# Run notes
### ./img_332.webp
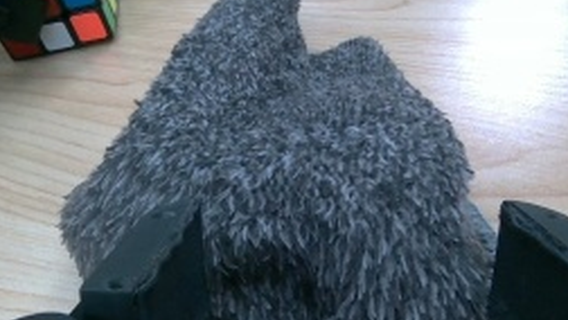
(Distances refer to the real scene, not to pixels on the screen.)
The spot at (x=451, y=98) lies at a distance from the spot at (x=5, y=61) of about 9.1 inches.
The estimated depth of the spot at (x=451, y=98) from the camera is 8.4 inches.
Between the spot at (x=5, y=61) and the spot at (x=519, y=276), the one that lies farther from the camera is the spot at (x=5, y=61).
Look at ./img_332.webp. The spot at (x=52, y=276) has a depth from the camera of 6.9 inches.
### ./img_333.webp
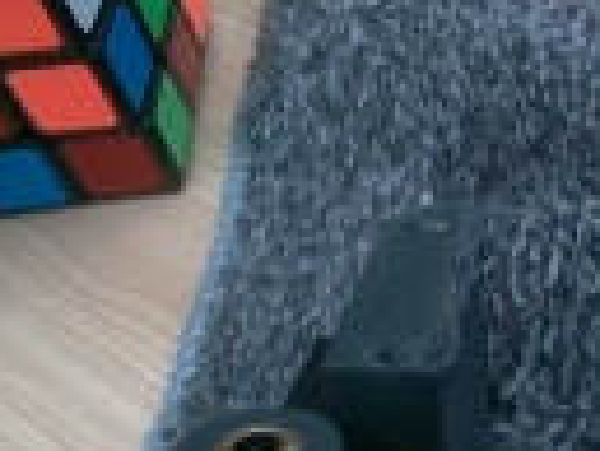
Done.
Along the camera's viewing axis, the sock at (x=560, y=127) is 6.1 inches out.
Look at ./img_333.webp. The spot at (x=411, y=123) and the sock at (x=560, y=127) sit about 1.1 inches from each other.
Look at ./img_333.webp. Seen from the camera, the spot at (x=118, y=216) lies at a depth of 8.2 inches.
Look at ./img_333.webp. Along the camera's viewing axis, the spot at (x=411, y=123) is 6.7 inches out.
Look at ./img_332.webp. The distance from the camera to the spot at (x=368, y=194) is 4.1 inches.
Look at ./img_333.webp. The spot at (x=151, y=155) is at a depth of 7.9 inches.
